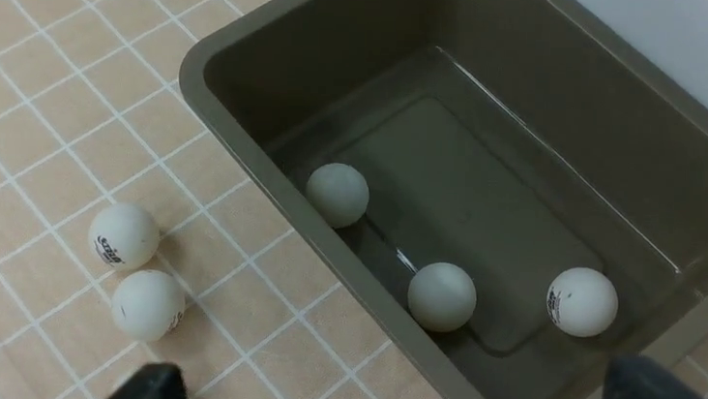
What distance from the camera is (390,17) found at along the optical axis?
58.7 centimetres

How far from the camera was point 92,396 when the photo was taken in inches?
19.40

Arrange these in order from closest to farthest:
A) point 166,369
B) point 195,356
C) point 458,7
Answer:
point 166,369, point 195,356, point 458,7

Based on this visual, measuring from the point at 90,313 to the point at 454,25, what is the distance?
0.306 meters

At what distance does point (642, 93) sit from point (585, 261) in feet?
0.358

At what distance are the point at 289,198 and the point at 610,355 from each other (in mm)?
210

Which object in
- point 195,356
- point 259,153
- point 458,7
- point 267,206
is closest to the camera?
point 259,153

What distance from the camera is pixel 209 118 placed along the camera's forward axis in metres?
0.483

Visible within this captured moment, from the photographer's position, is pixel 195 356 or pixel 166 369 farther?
pixel 195 356

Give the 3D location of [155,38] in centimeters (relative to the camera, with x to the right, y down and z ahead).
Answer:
(-14.2, -11.5, 62.8)

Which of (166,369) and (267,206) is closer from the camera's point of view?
(166,369)

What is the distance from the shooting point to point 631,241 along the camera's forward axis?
552 millimetres

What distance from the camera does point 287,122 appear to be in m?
0.583

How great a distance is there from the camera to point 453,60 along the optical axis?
24.45 inches

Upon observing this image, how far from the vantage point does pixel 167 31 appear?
632 millimetres

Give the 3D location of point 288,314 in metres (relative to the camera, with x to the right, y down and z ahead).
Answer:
(-0.039, 0.068, 0.522)

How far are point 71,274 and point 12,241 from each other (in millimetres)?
44

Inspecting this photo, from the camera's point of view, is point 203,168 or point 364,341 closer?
point 364,341

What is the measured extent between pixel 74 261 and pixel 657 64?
1.205ft

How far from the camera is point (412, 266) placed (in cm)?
53.8

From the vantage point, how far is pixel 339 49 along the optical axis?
0.576 m

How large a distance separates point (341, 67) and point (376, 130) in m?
0.048

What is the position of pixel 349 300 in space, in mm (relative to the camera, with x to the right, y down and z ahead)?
(-3, 61, 528)
